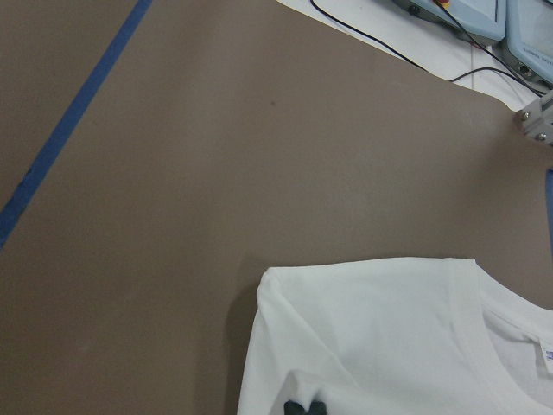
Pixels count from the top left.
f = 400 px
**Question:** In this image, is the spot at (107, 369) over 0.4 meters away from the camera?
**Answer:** nope

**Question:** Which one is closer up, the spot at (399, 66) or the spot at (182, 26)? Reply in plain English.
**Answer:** The nearer one is the spot at (182, 26).

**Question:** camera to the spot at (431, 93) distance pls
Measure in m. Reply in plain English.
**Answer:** The depth is 0.387 meters.

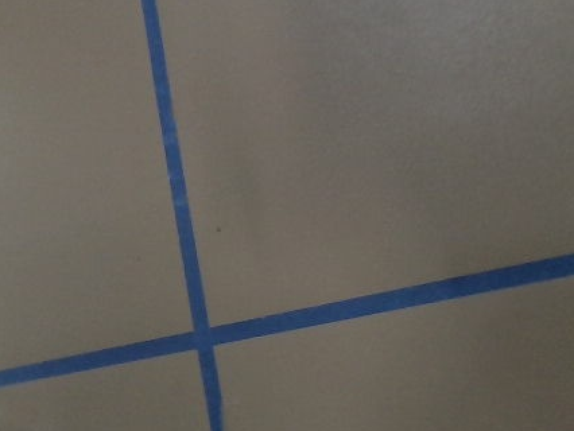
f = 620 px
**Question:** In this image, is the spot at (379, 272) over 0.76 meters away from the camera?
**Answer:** nope

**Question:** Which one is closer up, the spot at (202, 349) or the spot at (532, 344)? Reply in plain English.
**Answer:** The nearer one is the spot at (532, 344).

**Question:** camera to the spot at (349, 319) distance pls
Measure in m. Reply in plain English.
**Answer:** The depth is 0.319 meters.

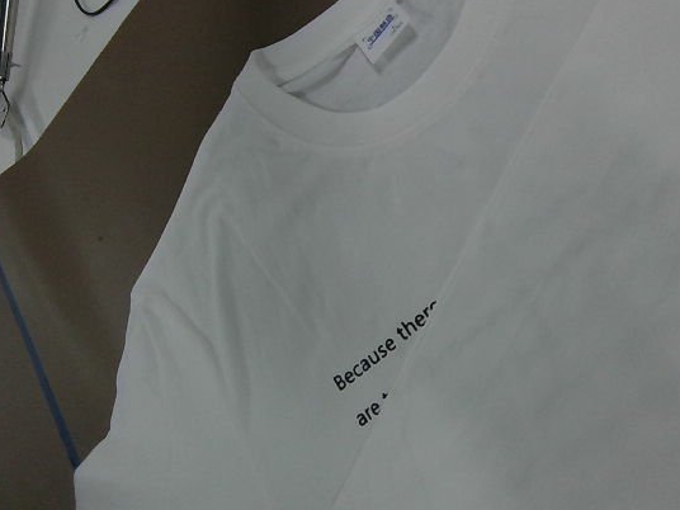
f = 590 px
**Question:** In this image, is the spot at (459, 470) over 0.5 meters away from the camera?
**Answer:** nope

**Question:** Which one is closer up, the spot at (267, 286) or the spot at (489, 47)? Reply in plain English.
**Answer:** The nearer one is the spot at (489, 47).

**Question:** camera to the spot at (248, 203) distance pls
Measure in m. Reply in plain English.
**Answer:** The depth is 0.374 meters.

